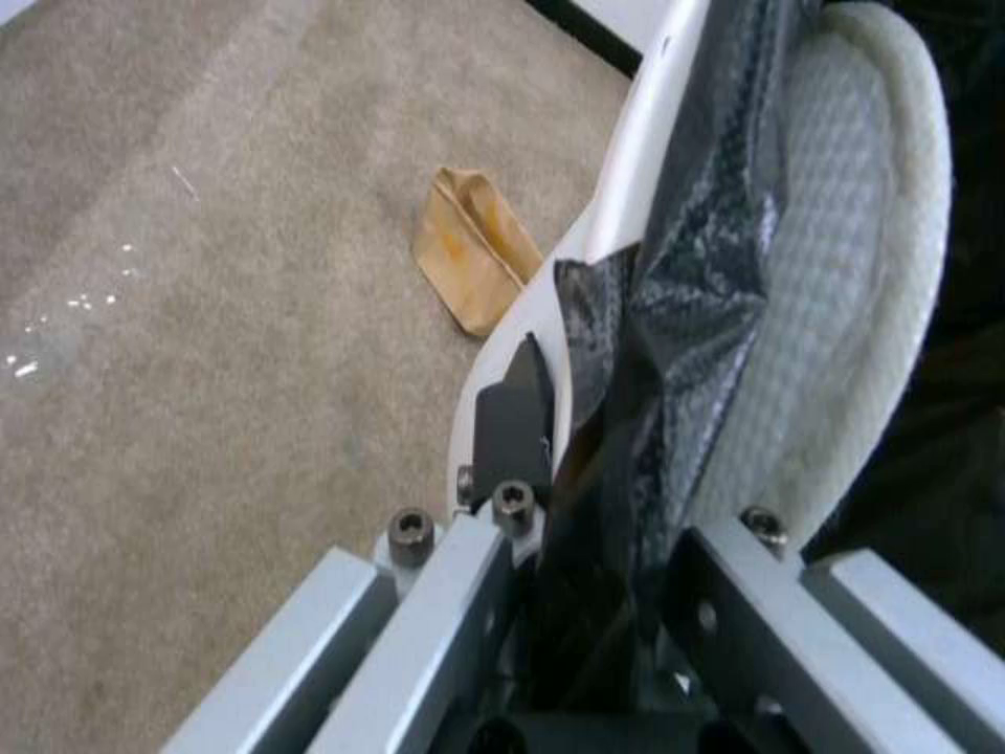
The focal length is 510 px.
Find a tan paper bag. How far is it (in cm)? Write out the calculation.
Position in the image: (470, 250)
Edge pixels: (426, 277), (514, 217)
Apparent size = sqrt((514 - 426)^2 + (277 - 217)^2) = 107 px
True size: about 12.2 cm
Depth = focal length * true size / apparent size = 510 * 12.2 / 107 = 58.1 cm
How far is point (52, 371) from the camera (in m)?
0.39
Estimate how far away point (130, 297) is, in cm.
44.5
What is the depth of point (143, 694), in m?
0.33
